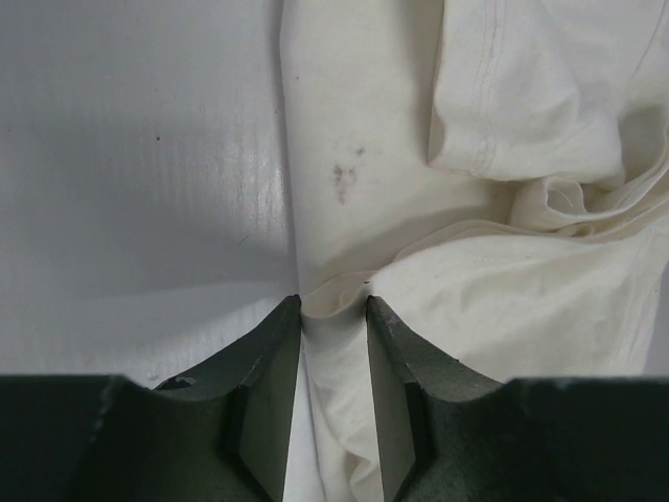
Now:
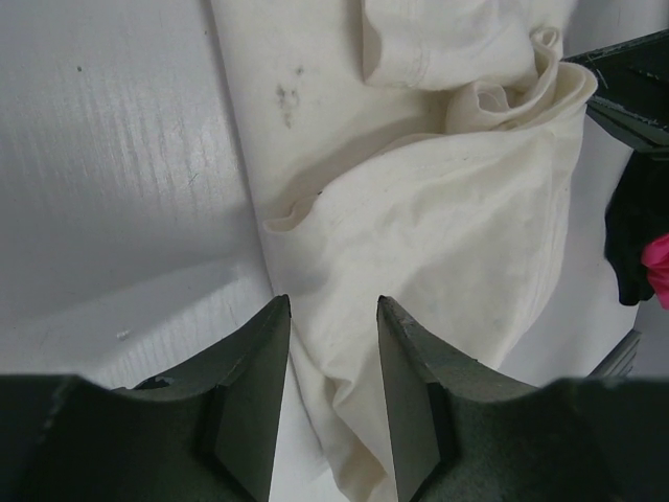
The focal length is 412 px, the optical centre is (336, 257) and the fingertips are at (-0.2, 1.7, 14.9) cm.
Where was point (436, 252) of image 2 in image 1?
[485, 341]
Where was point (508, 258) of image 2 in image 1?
[570, 360]
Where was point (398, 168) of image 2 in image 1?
[453, 257]
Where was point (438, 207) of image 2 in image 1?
[492, 295]
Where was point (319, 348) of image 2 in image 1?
[340, 423]
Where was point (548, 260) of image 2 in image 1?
[622, 368]
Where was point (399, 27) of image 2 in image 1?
[467, 119]
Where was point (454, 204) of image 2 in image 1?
[510, 294]
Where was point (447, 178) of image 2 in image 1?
[506, 268]
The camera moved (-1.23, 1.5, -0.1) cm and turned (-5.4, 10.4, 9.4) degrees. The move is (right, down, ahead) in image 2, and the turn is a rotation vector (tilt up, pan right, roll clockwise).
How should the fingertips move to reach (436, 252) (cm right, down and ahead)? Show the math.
In image 1: (485, 341)
Lens distortion: small
Without the rotation = (485, 341) rotated by (5.4, -10.4, -9.4) degrees = (412, 280)
Shift in y = 280 - 252 = 28 px
Pixels from centre = 280 - 257 = 23 px
Depth = (focal length * move down - pixels from centre * move ahead) / shift = (412 * 1.5 - 23 * (-0.1)) / 28 = (618 - (-2.3)) / 28 = 620.3 / 28 = 22.2 cm
Right of the camera = (x - centre x) * depth / focal length = (436 - 336) * 22.2 / 412 = 5.4 cm
Down from the camera = (y - centre y) * depth / focal length = (252 - 257) * 22.2 / 412 = -0.3 cm
Offset = (right, down, depth) - fingertips = (5.4, -0.3, 22.2) - (-0.2, 1.7, 14.9) = (5.6, -2.0, 7.3) cm
Between the fingers? no
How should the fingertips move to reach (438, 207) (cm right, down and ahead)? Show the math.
In image 1: (492, 295)
Lens distortion: small
Without the rotation = (492, 295) rotated by (5.4, -10.4, -9.4) degrees = (412, 237)
Shift in y = 237 - 207 = 30 px
Pixels from centre = 237 - 257 = -20 px
Depth = (focal length * move down - pixels from centre * move ahead) / shift = (412 * 1.5 - (-20) * (-0.1)) / 30 = (618 - 2) / 30 = 616 / 30 = 20.5 cm
Right of the camera = (x - centre x) * depth / focal length = (438 - 336) * 20.5 / 412 = 5.1 cm
Down from the camera = (y - centre y) * depth / focal length = (207 - 257) * 20.5 / 412 = -2.5 cm
Offset = (right, down, depth) - fingertips = (5.1, -2.5, 20.5) - (-0.2, 1.7, 14.9) = (5.3, -4.2, 5.6) cm
Between the fingers? no
